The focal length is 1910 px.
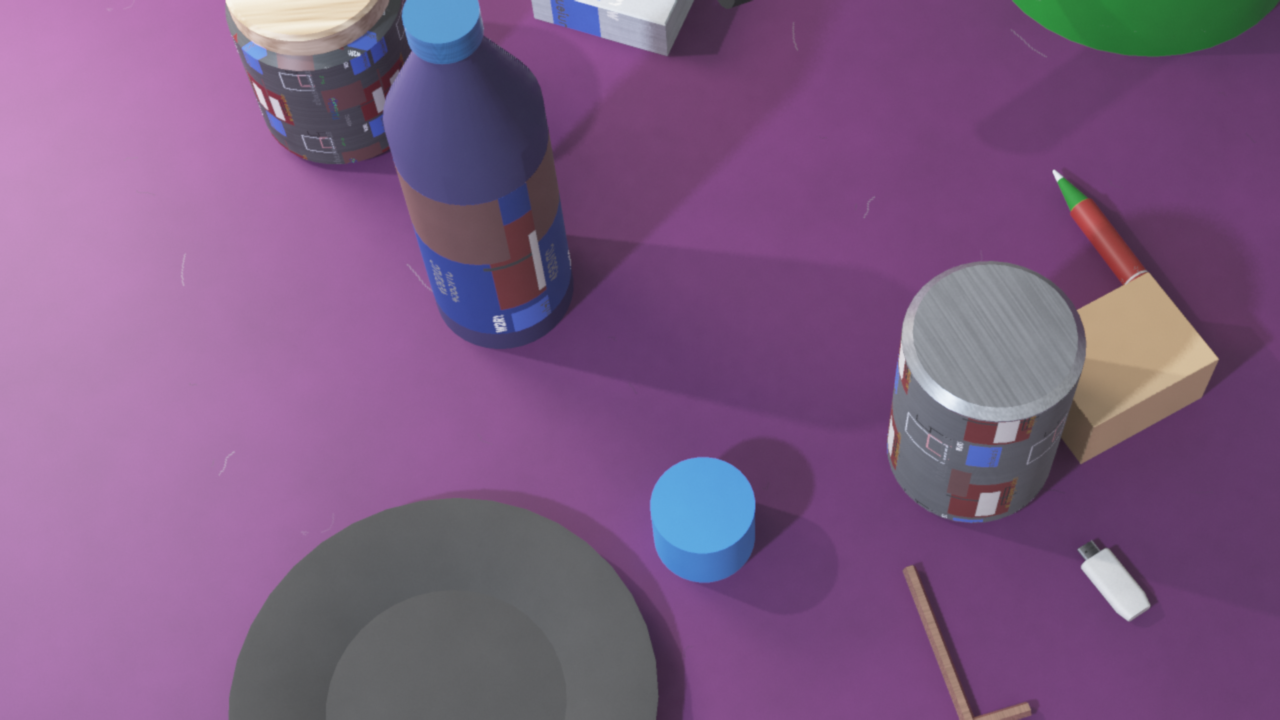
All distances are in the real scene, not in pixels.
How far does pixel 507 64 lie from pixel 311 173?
0.721ft

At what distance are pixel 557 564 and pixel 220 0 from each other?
38.0cm

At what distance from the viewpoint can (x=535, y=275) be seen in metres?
0.860

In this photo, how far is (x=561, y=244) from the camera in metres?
0.870

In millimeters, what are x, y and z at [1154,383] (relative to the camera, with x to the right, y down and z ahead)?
(225, 10, 837)

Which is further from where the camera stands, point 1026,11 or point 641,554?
point 1026,11

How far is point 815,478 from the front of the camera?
34.07 inches

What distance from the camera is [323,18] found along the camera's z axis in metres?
0.874

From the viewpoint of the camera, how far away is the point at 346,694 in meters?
0.825

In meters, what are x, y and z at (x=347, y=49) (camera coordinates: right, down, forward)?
(-0.136, -0.144, 0.885)

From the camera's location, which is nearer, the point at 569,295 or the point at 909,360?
the point at 909,360

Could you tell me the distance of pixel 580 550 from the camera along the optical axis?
2.754 feet

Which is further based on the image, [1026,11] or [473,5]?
[1026,11]

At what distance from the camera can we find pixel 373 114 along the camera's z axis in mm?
927

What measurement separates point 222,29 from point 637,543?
0.368m

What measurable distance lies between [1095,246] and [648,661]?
29.5 cm

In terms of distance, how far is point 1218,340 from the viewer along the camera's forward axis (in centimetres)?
88.7

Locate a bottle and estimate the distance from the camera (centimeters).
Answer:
(478, 178), 77.9 centimeters

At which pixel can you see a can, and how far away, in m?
(983, 389), 0.759 m
